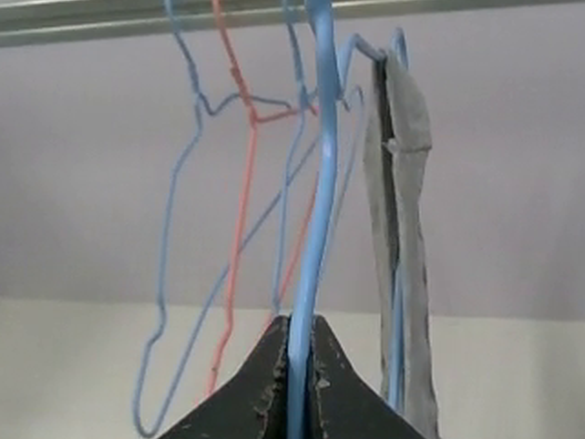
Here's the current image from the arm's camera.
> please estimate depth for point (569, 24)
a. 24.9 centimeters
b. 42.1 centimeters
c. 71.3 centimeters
c.
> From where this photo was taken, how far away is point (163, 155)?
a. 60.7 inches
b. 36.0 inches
b.
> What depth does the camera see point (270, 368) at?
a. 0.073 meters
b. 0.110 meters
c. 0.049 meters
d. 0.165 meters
b.
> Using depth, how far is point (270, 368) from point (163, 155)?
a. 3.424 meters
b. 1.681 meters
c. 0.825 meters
c.
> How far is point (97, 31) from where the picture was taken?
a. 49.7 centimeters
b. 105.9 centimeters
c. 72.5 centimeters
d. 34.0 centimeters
a.
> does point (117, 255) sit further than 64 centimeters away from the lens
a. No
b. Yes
b.
